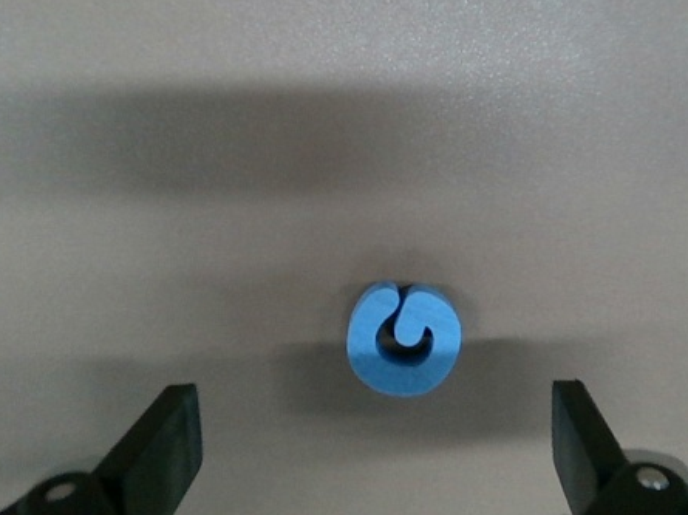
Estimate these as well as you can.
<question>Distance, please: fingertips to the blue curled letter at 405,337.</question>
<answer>1.8 cm</answer>
